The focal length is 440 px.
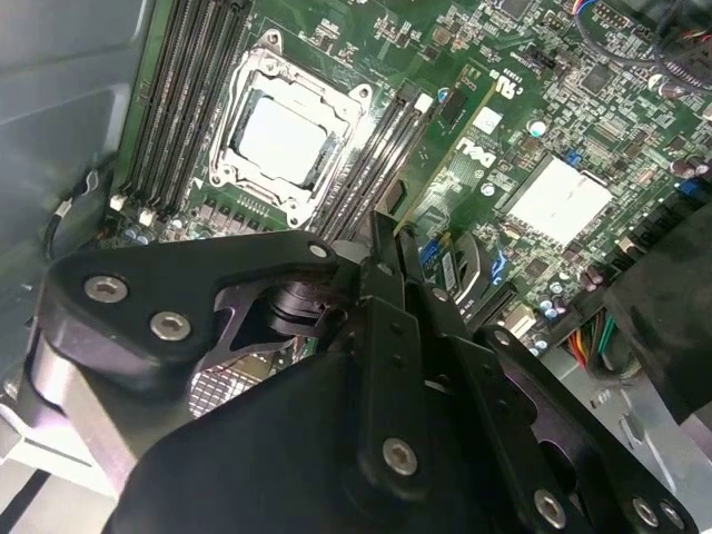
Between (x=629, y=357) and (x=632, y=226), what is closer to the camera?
(x=629, y=357)

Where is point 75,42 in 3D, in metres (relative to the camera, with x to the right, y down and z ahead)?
(-0.123, -0.098, 0.192)

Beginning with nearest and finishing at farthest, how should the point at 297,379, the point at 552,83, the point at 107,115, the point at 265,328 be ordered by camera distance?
the point at 297,379
the point at 265,328
the point at 552,83
the point at 107,115

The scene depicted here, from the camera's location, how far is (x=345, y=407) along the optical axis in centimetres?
7.5

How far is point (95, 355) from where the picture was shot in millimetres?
67

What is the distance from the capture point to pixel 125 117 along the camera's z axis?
10.48 inches

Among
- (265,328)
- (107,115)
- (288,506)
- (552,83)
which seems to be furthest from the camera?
(107,115)

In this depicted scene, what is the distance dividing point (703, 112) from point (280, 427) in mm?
276

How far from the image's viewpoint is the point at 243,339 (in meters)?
0.099

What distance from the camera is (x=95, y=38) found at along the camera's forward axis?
204 millimetres

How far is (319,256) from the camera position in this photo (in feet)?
0.393

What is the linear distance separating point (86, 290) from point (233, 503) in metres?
0.040

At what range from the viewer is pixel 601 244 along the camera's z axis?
27.8cm

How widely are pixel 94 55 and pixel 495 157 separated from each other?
21.6 cm

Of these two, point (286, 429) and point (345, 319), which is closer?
point (286, 429)

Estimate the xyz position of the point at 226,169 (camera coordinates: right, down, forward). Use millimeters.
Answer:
(-80, -59, 273)

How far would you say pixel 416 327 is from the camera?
0.325 feet

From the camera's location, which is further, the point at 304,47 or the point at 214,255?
the point at 304,47

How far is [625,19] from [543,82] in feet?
0.146

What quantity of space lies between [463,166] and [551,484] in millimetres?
215

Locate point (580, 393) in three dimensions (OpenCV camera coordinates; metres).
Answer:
(0.147, 0.084, 0.284)

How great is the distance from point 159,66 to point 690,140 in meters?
0.298

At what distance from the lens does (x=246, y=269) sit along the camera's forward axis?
0.305 ft
